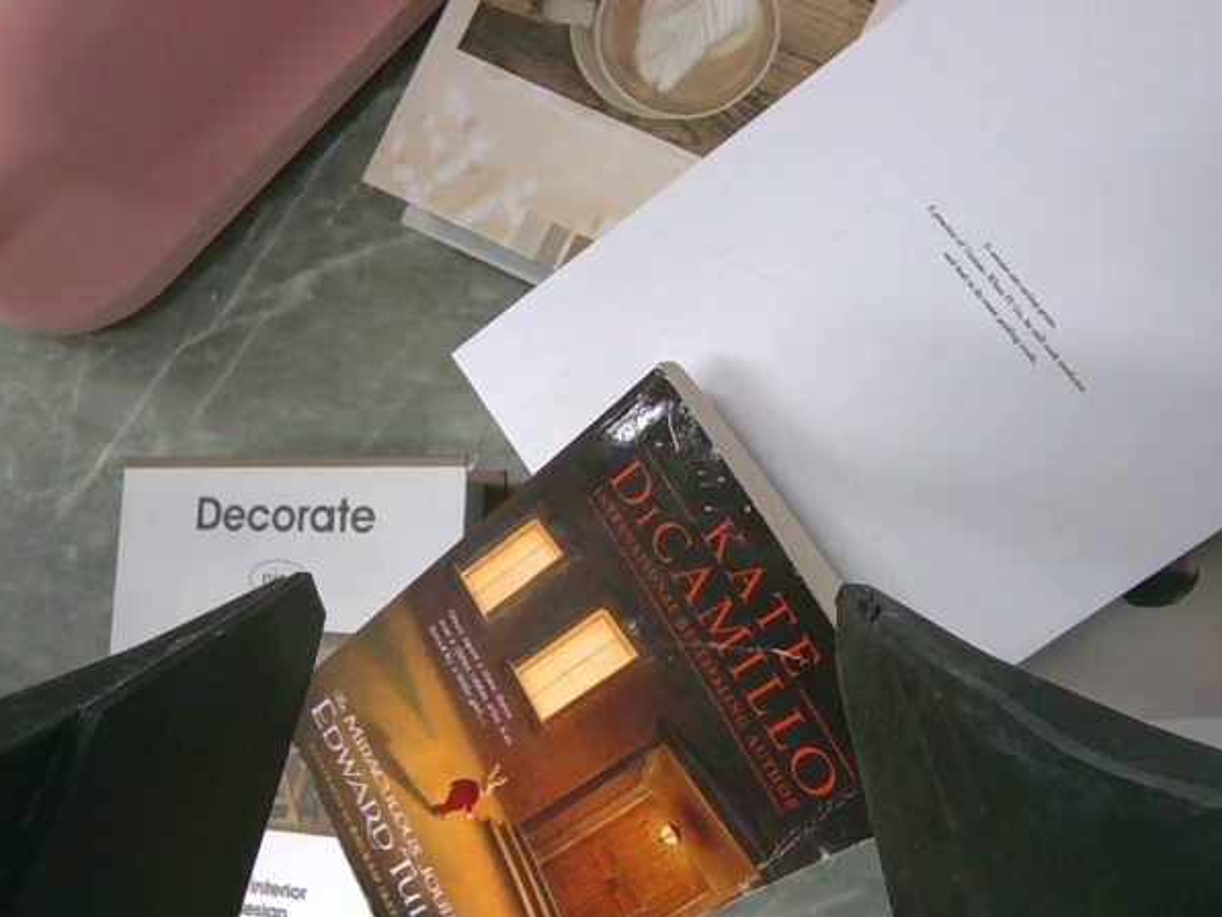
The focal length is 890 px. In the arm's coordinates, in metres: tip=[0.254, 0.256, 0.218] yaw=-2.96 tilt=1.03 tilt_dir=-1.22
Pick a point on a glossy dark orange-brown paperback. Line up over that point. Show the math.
Glossy dark orange-brown paperback: at (599, 780)
Going straight down, the gripper lands at: (682, 603)
Offset right in the image ≈ -0.029 m
Offset up in the image ≈ -0.051 m
Image right, in the arm's axes = (cos(yaw), sin(yaw)) = (cos(-2.96), sin(-2.96)) = (-0.984, -0.181)
Image up, in the arm's axes = (-sin(yaw), cos(yaw)) = (0.181, -0.984)
Move = offset right · image right + offset up · image up = -0.029 · (-0.984, -0.181) + (-0.051) · (0.181, -0.984) = (0.019, 0.055) m
Goal = tip + move = (0.254, 0.256) + (0.019, 0.055) = (0.273, 0.311) m
Distance to move = √(0.019² + 0.055²) = 0.058 m
Already lined up (within 0.02 m)? 0.058 ≥ 0.02, so no
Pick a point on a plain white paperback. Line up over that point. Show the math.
Plain white paperback: at (1030, 269)
Going straight down, the gripper lands at: (682, 603)
Offset right in the image ≈ 0.097 m
Offset up in the image ≈ 0.094 m
Image right, in the arm's axes = (cos(yaw), sin(yaw)) = (cos(-2.96), sin(-2.96)) = (-0.984, -0.181)
Image up, in the arm's axes = (-sin(yaw), cos(yaw)) = (0.181, -0.984)
Move = offset right · image right + offset up · image up = 0.097 · (-0.984, -0.181) + 0.094 · (0.181, -0.984) = (-0.078, -0.110) m
Goal = tip + move = (0.254, 0.256) + (-0.078, -0.110) = (0.176, 0.146) m
Distance to move = √((-0.078)² + (-0.110)²) = 0.135 m
Already lined up (within 0.02 m)? 0.135 ≥ 0.02, so no
